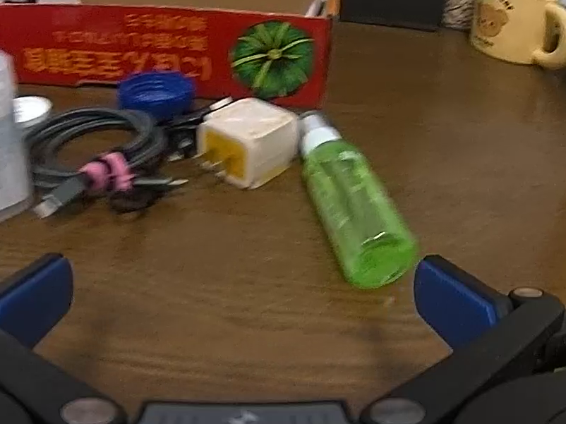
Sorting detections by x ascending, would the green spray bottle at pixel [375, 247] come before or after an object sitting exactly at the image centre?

after

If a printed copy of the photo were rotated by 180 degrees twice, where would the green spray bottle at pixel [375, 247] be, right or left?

right

